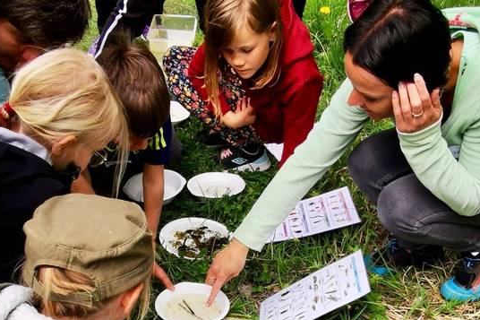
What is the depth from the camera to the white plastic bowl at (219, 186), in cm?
265.8
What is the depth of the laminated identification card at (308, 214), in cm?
231.2
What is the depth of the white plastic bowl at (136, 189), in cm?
255.1
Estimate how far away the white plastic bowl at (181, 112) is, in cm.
320.7
